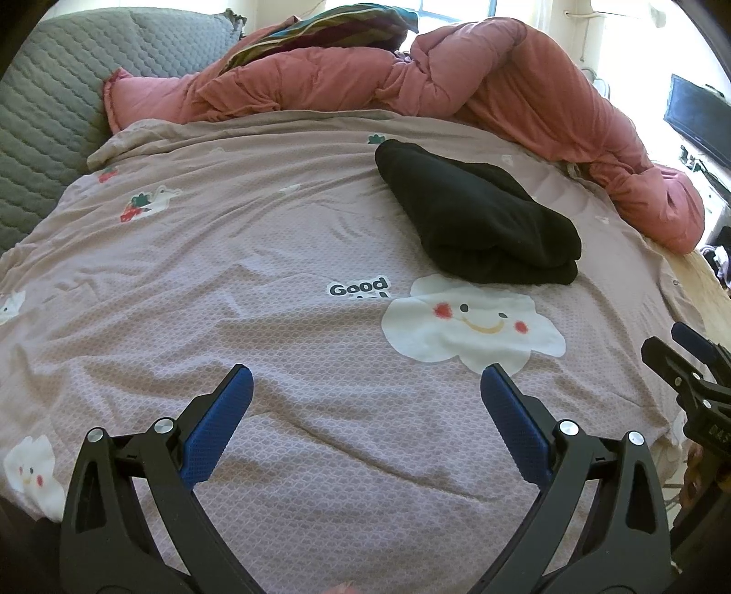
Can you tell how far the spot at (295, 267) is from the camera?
~0.231 m.
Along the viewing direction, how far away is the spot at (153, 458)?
~0.047 m.
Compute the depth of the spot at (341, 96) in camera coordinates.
~0.502 m.
